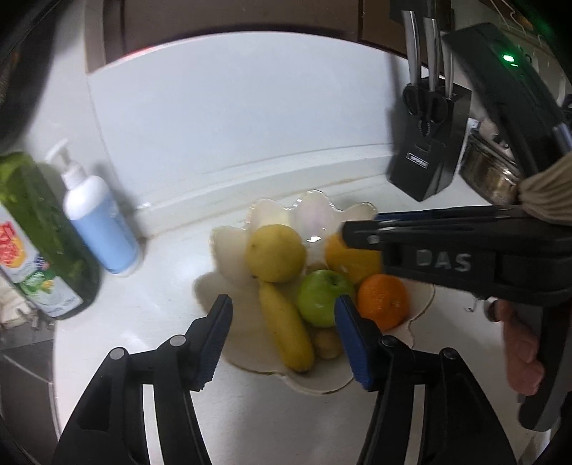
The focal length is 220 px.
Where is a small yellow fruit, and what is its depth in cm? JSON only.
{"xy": [275, 257], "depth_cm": 18.6}
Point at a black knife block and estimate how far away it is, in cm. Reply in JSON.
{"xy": [424, 167], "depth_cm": 30.6}
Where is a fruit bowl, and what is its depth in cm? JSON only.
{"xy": [251, 349], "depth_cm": 14.6}
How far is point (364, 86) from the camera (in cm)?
26.5
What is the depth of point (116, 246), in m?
0.20
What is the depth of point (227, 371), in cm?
16.8
